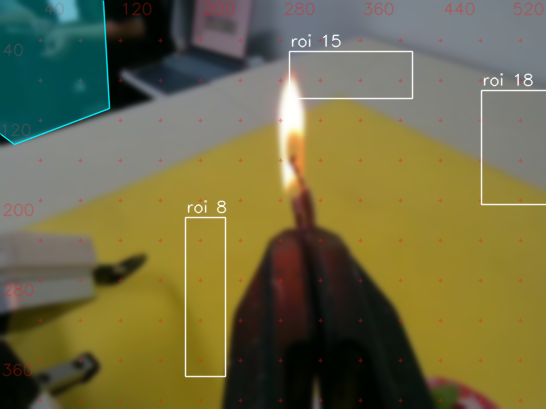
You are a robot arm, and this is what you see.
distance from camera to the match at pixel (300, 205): 97 millimeters
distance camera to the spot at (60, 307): 142 millimeters
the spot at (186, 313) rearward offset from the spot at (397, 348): 174 millimeters
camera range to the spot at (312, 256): 78 millimeters
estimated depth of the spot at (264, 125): 447 millimeters
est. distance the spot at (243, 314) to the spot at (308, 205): 42 millimeters
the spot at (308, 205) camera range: 98 millimeters
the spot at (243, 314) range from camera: 65 millimeters
